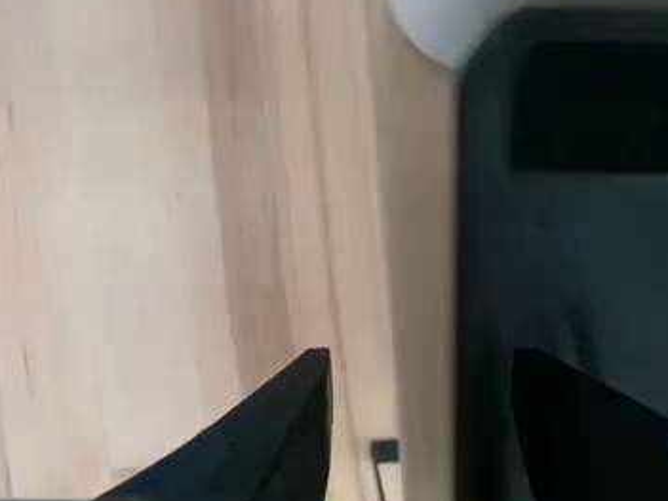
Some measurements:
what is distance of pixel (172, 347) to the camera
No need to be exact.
0.30 metres.

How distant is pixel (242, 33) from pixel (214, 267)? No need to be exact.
0.11 metres.

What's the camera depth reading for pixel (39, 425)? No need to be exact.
0.30 metres.

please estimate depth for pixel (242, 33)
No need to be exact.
0.30 metres.

